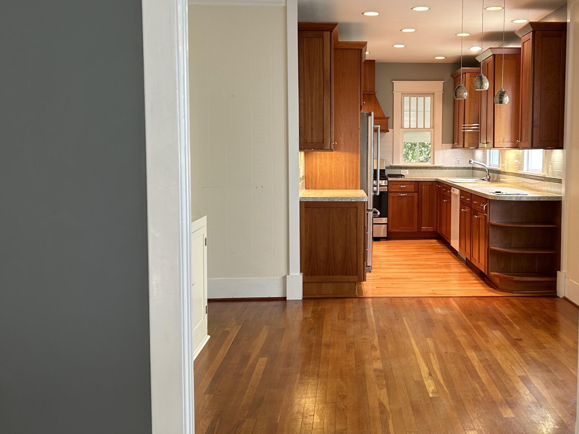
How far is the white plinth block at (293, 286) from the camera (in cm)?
634.7
